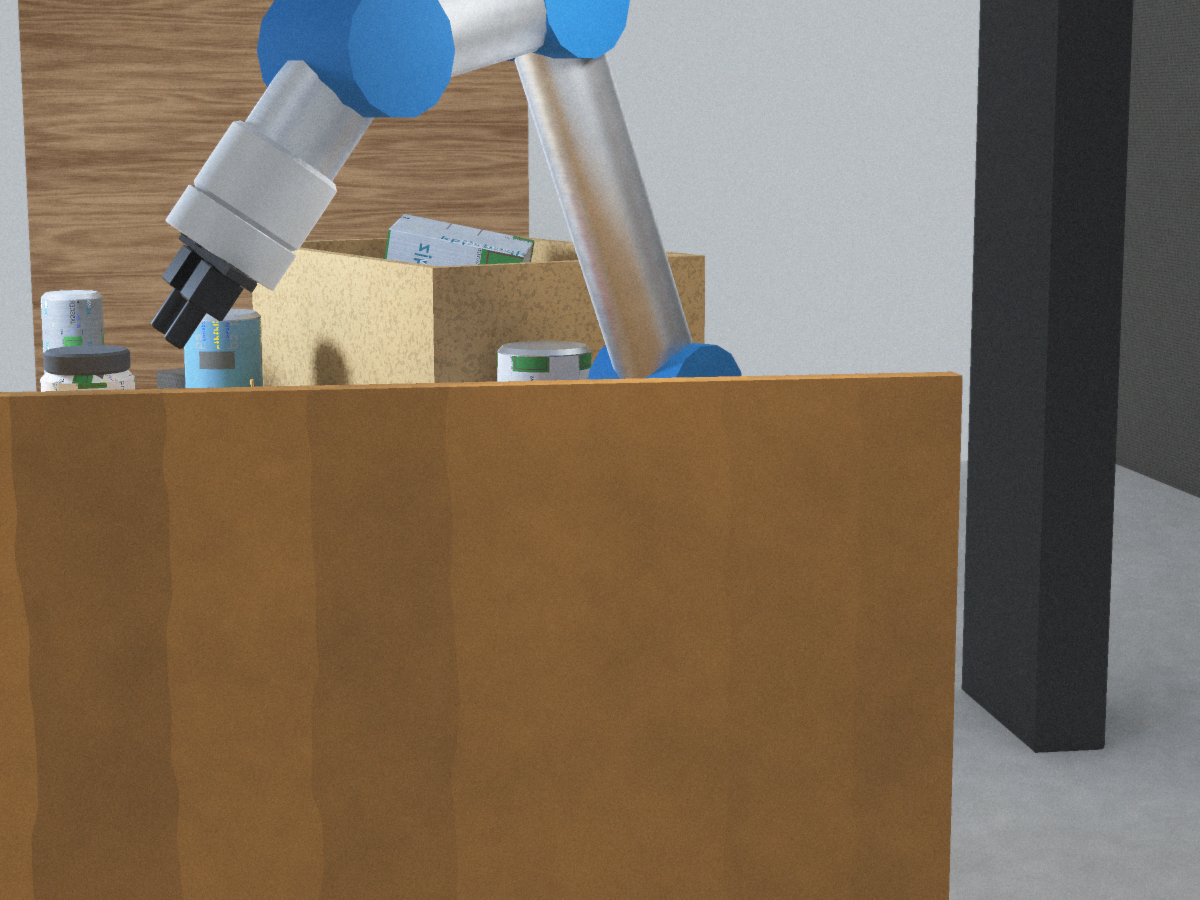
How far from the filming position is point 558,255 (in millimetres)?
1942

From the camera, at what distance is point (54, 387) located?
56.51 inches

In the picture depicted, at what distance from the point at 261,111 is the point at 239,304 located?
2122mm

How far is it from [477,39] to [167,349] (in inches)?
82.50

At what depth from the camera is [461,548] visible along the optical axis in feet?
4.036

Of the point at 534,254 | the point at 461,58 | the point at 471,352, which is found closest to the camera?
the point at 461,58

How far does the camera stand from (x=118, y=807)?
4.019ft

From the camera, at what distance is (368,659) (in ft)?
4.045

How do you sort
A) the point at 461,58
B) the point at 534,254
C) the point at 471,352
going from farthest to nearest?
the point at 534,254
the point at 471,352
the point at 461,58

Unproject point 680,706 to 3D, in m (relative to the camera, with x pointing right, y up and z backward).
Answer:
(0.050, -0.158, -1.266)

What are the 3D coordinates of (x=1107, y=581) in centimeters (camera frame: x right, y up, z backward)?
(87.5, -22.7, -354.3)

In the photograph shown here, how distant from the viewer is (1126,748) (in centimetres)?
360.2

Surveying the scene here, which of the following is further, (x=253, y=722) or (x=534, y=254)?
(x=534, y=254)

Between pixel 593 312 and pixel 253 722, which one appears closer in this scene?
pixel 253 722

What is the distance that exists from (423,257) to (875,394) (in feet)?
2.227

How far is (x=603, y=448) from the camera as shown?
4.046ft

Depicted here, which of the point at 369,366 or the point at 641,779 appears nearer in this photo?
the point at 641,779

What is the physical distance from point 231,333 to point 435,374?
0.704 feet

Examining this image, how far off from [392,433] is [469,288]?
1.458ft

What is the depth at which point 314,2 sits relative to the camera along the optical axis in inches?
45.24

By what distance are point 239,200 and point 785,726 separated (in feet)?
1.523

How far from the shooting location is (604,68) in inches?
53.38

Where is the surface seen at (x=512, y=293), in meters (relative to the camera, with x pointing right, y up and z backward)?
(-0.071, 0.127, -1.662)
